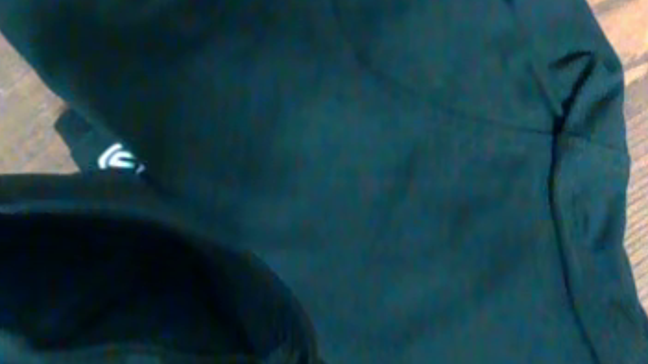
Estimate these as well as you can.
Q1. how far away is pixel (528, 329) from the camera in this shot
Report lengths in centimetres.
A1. 24.8 centimetres

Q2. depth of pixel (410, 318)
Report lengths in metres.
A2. 0.246 metres

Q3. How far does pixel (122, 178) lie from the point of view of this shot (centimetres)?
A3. 23.7 centimetres

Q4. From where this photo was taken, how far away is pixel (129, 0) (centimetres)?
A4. 23.8 centimetres

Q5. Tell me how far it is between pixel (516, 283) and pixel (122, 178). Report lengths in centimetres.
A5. 16.5 centimetres

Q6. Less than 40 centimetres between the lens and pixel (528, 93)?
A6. yes

